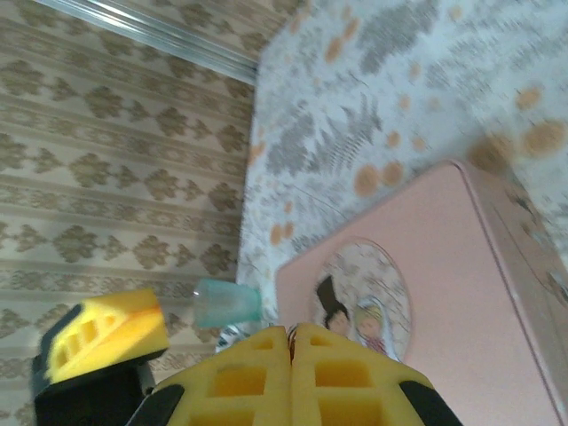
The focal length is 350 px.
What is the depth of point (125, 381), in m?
0.192
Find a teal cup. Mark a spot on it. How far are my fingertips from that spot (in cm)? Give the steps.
Where the fingertips would meet: at (290, 344), depth: about 9.3 cm
Teal cup: at (226, 302), depth: about 55.0 cm
Forward = object depth - fingertip depth = 55.0 - 9.3 = 45.7 cm
Right of the fingertips: about -9.6 cm
Down from the fingertips: about 10.6 cm
Distance = sqrt(forward^2 + right^2 + down^2) = sqrt(45.7^2 + (-9.6)^2 + 10.6^2) = 47.9 cm
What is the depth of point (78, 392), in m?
0.175
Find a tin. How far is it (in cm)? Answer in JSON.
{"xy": [461, 293], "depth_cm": 20.3}
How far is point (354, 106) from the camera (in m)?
0.460
